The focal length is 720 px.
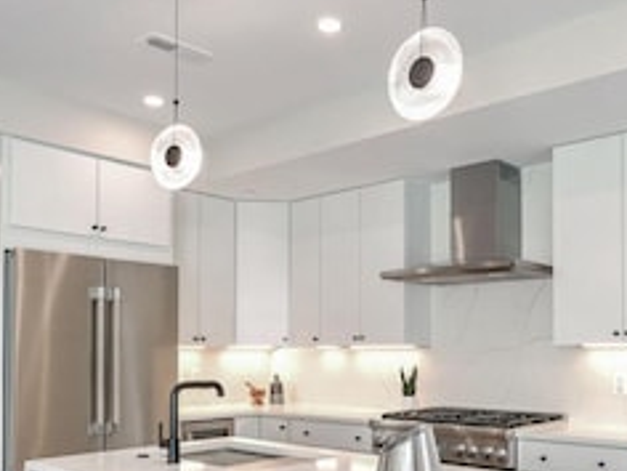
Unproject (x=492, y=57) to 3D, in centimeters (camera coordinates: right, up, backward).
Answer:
(85, 80, -337)

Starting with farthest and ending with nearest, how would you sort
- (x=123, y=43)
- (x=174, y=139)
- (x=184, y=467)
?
(x=123, y=43) > (x=174, y=139) > (x=184, y=467)

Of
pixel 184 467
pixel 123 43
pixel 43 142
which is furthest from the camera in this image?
pixel 43 142

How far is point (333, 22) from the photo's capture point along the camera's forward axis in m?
3.25

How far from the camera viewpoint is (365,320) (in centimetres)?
480

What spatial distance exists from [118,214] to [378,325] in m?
1.76

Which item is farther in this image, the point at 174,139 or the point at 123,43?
the point at 123,43

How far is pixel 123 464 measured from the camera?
2.53 meters

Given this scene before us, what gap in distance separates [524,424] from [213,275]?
8.07ft

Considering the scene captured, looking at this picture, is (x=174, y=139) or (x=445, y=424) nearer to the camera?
(x=174, y=139)

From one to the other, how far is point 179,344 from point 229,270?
716mm

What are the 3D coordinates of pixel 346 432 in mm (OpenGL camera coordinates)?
(232, -1293, -4531)

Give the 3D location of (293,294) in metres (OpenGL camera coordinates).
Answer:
(-0.12, -0.46, -5.39)

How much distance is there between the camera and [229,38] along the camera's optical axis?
347 centimetres

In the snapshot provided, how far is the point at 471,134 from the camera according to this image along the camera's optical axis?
3791 mm

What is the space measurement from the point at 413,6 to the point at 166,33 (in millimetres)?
1138

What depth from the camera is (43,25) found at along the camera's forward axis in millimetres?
3470

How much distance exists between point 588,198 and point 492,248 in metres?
0.65

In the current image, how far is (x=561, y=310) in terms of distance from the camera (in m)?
3.74

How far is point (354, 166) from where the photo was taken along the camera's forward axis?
452cm

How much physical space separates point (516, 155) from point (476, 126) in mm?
607

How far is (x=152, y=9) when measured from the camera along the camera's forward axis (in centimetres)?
326

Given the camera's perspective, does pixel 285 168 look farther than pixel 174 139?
Yes
